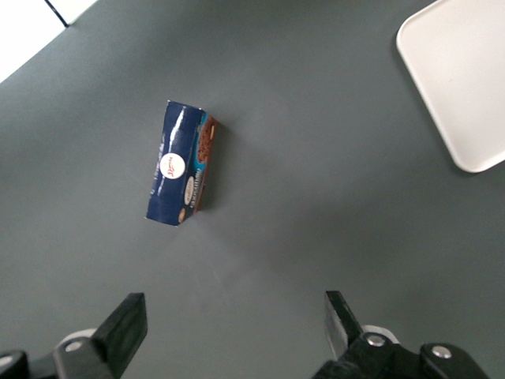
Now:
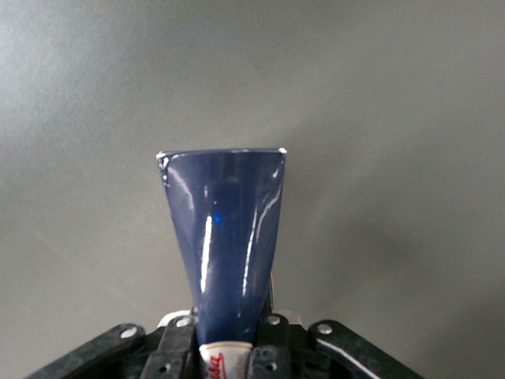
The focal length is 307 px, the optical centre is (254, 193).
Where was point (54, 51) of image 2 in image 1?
[109, 48]
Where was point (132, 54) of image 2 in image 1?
[148, 53]
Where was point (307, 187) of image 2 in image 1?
[229, 129]
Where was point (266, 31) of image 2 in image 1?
[215, 49]
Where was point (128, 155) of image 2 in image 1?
[142, 104]
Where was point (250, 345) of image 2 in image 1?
moved
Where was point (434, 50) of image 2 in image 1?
[295, 67]
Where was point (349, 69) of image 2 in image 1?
[254, 72]
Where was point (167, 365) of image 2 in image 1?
on the gripper
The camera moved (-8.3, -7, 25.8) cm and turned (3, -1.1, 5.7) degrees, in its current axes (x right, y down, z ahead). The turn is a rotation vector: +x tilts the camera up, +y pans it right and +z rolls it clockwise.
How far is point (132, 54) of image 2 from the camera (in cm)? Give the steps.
Match in image 1: (148, 53)
Lens distortion: small
Corrected for the turn = (148, 53) rotated by (-3, 1.1, -5.7) degrees = (145, 83)
Shift in y = 83 - 54 = 29 px
Pixels from centre = 83 - 193 = -110 px
Depth = (focal length * move down - pixels from centre * move ahead) / shift = (307 * (-7) - (-110) * 25.8) / 29 = (-2149 - (-2838)) / 29 = 689 / 29 = 23.8 cm
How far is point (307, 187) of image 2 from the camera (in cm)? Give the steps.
Match in image 1: (229, 129)
Lens distortion: small
Corrected for the turn = (229, 129) rotated by (-3, 1.1, -5.7) degrees = (230, 148)
Shift in x = 230 - 307 = -77 px
Pixels from centre = 230 - 254 = -24 px
Depth = (focal length * move right - pixels from centre * move ahead) / shift = (307 * (-8.3) - (-24) * 25.8) / (-77) = (-2548.1 - (-619.2)) / (-77) = -1928.9 / (-77) = 25.1 cm
